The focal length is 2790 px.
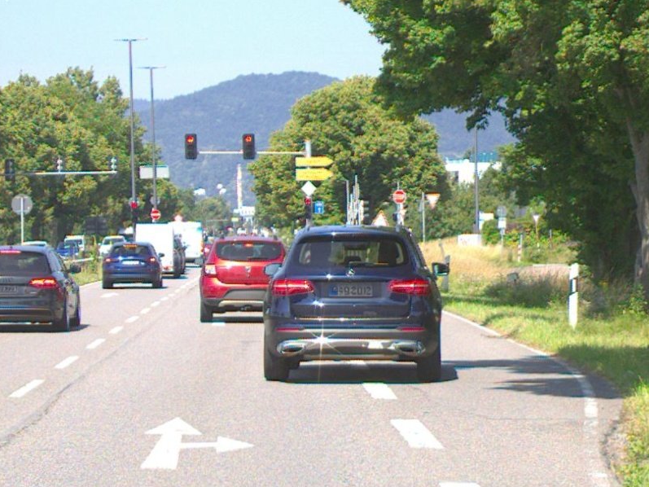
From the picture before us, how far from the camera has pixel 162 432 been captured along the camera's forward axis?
22010 millimetres

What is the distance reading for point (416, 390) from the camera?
27840 millimetres

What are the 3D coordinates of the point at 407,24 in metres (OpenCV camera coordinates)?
(1.99, -5.19, 66.89)

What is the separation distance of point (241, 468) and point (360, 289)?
31.8 ft

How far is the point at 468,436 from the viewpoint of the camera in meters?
21.6

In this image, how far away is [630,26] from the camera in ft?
137

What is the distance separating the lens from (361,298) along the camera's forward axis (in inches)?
1099

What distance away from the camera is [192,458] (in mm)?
19278

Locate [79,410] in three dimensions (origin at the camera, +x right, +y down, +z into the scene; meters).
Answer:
(-2.13, 1.44, 24.17)

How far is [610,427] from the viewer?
22.7m

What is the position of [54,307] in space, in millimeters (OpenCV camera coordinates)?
(-4206, 986, 43495)

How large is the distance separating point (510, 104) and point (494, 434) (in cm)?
3791

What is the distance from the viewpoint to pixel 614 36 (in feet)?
137

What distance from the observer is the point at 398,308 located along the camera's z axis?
91.6ft

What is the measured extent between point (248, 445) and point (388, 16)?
46953 mm
